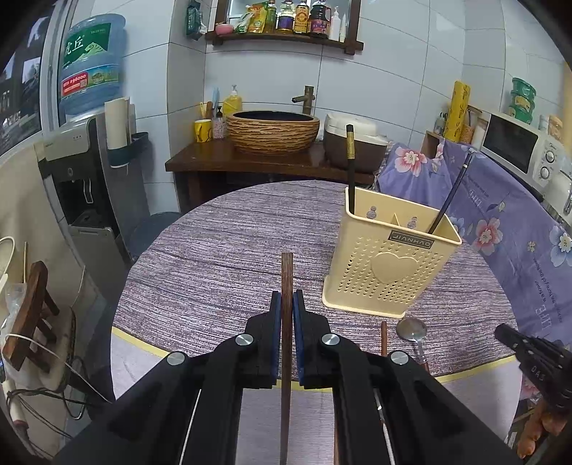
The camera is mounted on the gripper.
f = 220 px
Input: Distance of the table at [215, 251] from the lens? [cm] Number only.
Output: 37.1
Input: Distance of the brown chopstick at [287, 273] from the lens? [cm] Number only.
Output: 13.2
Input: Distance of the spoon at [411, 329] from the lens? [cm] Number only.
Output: 27.0
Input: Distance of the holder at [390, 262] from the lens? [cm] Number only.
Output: 22.8
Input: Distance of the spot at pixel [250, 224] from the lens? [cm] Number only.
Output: 44.1
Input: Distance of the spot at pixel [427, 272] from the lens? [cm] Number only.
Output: 22.5
